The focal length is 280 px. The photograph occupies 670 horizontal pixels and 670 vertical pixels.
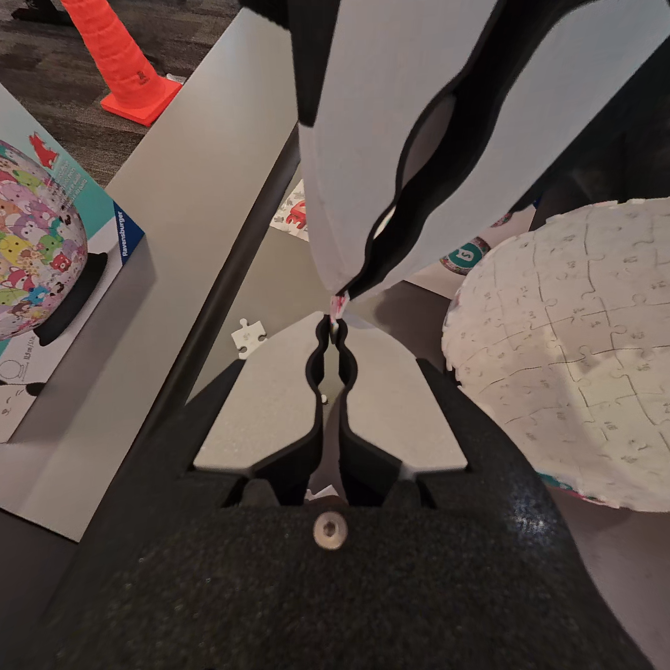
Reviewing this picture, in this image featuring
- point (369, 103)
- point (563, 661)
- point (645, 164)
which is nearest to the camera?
point (563, 661)

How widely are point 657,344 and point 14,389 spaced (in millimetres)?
404

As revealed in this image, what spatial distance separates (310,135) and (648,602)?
0.900 ft

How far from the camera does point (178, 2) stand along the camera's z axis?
1718 mm

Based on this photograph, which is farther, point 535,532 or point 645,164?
point 645,164

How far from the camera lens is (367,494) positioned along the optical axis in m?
0.177

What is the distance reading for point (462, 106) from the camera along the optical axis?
0.227ft

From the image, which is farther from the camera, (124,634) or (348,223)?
(348,223)

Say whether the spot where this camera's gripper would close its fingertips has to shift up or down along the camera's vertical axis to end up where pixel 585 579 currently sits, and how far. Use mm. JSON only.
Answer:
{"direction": "down", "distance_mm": 50}

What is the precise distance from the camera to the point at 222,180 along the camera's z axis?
0.280 m

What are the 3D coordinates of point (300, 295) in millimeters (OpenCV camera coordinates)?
(-28, -33, 231)

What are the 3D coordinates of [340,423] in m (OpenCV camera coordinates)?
(0.001, 0.024, 0.075)

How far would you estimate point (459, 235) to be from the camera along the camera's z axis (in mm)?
82

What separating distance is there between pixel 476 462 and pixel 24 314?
27.4 cm

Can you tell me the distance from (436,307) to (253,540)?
0.205 m

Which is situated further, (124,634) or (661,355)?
(661,355)

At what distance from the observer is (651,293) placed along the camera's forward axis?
15.3cm

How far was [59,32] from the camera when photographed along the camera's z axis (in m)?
1.655

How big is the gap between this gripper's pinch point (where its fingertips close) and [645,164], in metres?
0.261

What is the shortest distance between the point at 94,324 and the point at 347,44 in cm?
27.2

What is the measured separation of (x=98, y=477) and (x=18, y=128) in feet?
0.716

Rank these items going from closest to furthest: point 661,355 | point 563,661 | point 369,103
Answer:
point 563,661 < point 369,103 < point 661,355

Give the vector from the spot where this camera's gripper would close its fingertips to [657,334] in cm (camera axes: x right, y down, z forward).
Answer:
(18.0, 1.0, 1.3)

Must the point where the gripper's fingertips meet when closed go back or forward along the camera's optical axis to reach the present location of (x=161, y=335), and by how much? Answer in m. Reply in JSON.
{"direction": "forward", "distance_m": 0.081}

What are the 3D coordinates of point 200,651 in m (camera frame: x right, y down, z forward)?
(-0.018, 0.042, 0.037)

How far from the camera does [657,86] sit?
2.38 inches

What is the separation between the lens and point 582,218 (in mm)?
134
